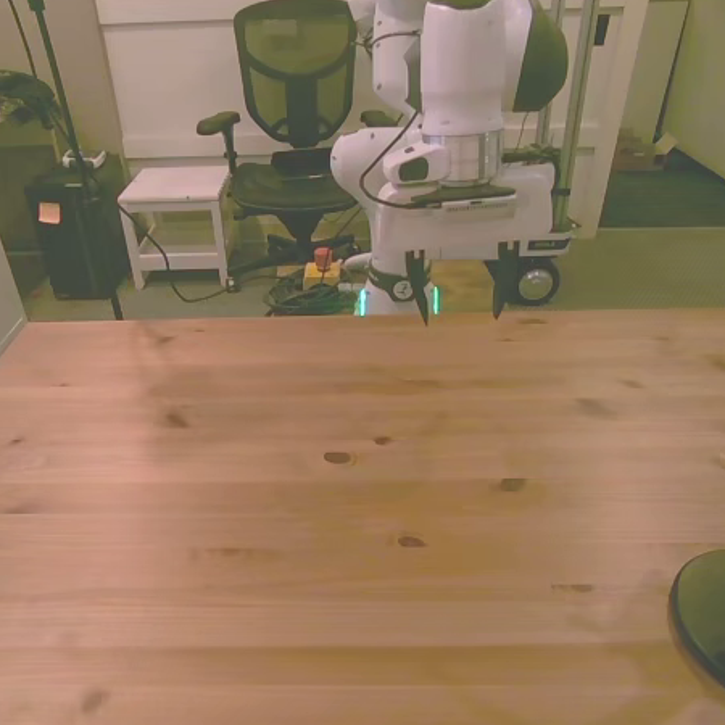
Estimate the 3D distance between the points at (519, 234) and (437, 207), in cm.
10.0
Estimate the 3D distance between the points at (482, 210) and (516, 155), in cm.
6.7
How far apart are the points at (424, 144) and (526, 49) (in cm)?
15.2
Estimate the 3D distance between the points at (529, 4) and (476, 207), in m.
0.251
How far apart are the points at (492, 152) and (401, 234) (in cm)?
12.7
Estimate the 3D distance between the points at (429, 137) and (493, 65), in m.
0.091
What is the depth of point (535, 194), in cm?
69.8
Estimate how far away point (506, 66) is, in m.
0.634
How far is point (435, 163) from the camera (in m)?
0.666
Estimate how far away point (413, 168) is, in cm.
67.2
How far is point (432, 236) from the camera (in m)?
0.720
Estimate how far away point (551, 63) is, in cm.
68.6
